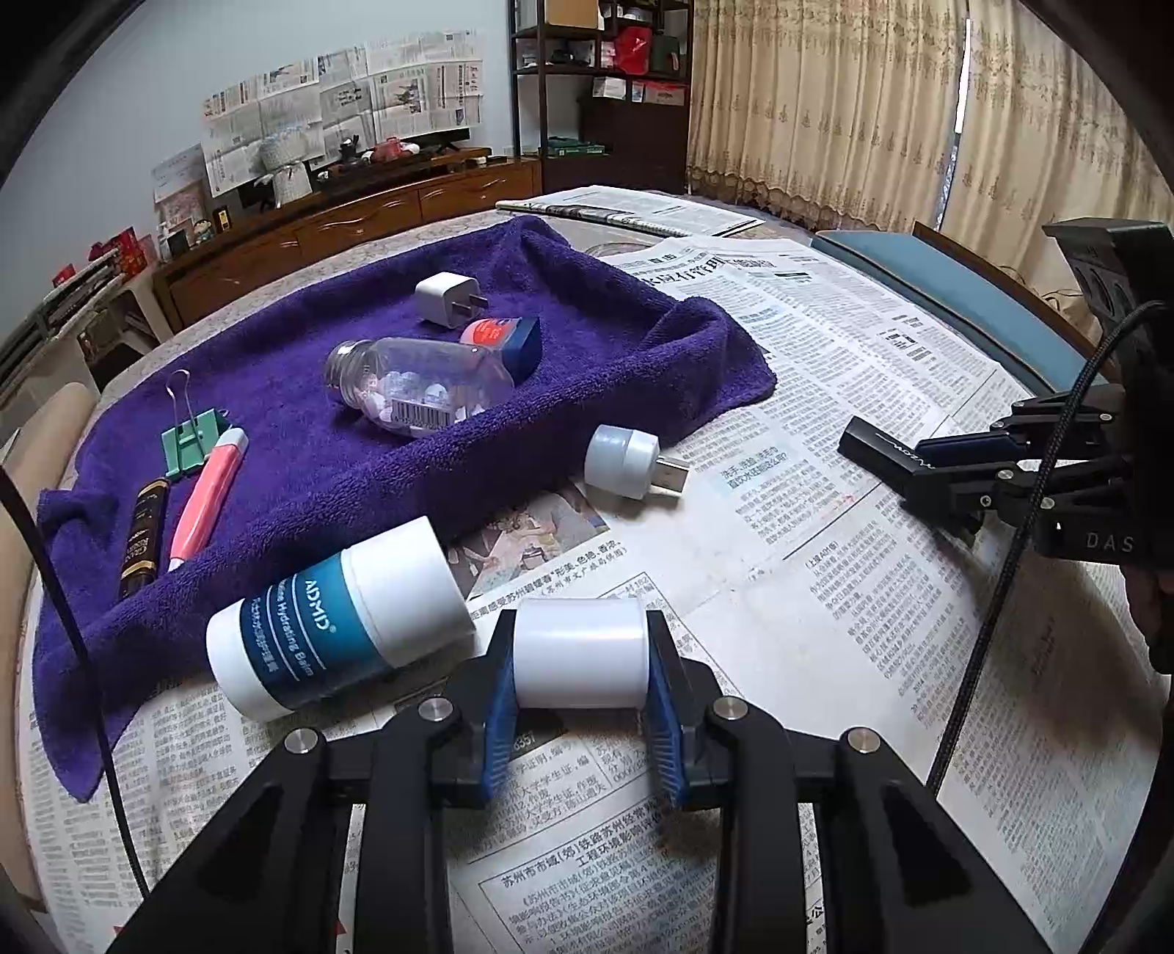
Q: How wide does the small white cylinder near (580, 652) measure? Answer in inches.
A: 1.2 in.
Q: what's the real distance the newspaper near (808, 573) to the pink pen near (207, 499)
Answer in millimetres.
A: 241 mm.
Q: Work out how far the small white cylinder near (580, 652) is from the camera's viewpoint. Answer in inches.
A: 3.9 in.
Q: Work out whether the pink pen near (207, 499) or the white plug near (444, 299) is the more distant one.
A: The white plug.
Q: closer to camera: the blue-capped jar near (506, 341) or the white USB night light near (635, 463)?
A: The white USB night light.
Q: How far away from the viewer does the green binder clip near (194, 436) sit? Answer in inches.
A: 6.5 in.
